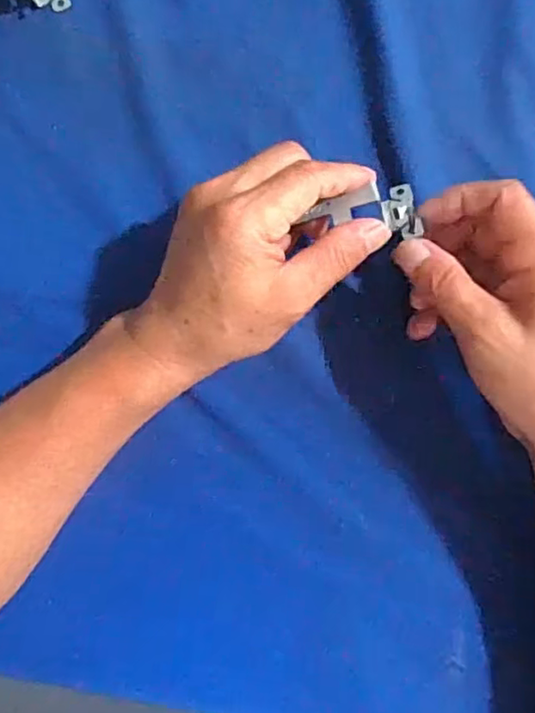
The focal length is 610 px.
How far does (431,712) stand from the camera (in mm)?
370

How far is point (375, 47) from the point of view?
34.3cm

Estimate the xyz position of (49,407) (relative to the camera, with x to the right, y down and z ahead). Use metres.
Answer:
(-0.106, 0.024, 0.300)

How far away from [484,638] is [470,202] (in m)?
0.241

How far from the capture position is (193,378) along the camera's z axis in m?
0.306

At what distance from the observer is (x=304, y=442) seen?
0.362 m

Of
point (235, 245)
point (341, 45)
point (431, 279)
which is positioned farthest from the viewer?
point (341, 45)

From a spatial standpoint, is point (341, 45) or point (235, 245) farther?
point (341, 45)

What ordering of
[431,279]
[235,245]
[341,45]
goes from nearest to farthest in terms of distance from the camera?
1. [235,245]
2. [431,279]
3. [341,45]

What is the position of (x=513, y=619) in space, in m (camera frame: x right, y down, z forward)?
(0.134, 0.142, 0.362)

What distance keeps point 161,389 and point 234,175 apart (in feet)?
0.362

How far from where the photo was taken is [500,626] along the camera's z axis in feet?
1.196

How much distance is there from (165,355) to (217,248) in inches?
2.42

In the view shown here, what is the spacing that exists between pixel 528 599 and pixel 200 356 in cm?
22.6

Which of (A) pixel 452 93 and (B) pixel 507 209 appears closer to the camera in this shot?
(B) pixel 507 209

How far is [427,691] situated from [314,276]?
0.807 feet

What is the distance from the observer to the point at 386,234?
0.304m

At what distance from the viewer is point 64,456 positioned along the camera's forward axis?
0.302 metres

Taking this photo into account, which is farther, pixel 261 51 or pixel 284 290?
pixel 261 51

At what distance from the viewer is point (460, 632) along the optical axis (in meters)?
0.368

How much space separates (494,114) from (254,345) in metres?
0.202

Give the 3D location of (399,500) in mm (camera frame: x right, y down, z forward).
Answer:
(75, 80, 364)

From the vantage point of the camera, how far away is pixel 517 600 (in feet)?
1.180
